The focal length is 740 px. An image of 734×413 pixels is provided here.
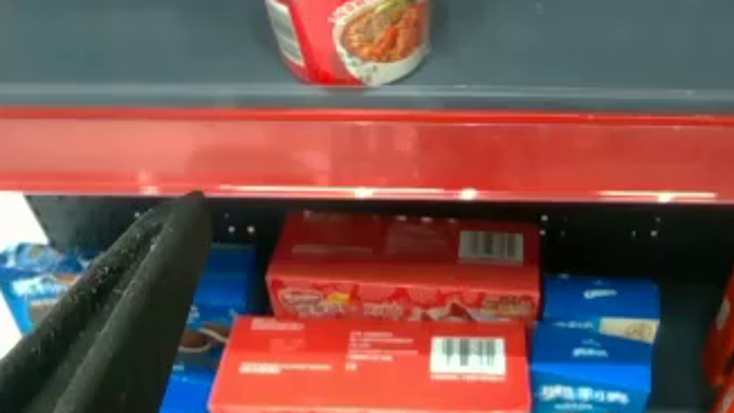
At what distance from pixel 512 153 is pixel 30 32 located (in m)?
0.245

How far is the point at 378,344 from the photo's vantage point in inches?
21.64

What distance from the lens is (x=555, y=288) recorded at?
1.958 feet

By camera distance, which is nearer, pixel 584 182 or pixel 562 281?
pixel 584 182

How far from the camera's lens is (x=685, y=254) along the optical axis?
29.39 inches

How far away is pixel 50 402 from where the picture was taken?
0.086 metres

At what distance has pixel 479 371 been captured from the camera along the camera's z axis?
52.5 centimetres

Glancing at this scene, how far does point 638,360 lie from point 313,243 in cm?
28.0

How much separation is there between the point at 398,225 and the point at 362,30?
1.073ft

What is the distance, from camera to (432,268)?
60.3 centimetres

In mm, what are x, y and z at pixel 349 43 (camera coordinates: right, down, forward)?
(-7, -70, 328)

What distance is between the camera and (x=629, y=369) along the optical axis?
54.0 cm

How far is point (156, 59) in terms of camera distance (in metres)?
0.367

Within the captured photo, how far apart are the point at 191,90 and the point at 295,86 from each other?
46 millimetres

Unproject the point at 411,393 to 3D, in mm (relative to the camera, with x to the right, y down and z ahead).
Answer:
(33, 134, 516)

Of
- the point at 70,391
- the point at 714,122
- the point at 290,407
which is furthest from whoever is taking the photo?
the point at 290,407

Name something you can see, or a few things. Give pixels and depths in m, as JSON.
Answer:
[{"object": "red carton", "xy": [369, 405], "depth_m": 0.510}]

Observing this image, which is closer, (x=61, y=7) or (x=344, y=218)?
(x=61, y=7)
